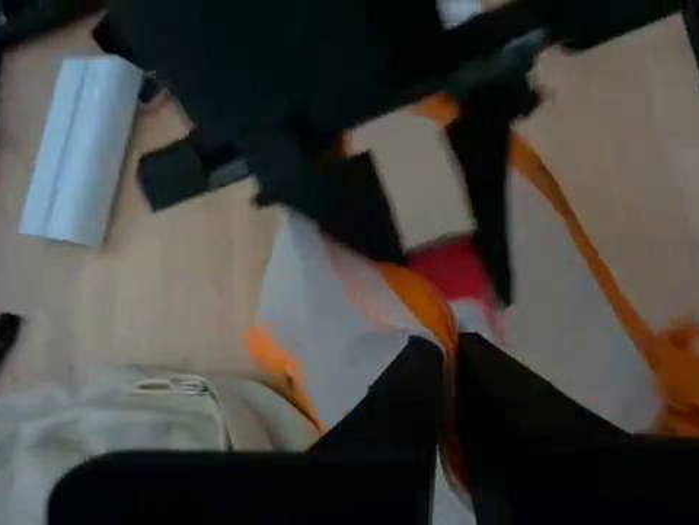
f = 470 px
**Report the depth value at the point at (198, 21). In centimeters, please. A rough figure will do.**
10 centimeters

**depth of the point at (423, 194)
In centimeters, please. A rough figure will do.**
37 centimeters

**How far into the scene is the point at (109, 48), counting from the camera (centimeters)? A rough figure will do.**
55 centimeters

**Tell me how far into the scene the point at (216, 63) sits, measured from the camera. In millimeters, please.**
115 millimeters

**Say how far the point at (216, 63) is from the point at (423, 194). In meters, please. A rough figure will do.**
0.27 meters

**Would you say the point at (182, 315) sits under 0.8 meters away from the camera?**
yes

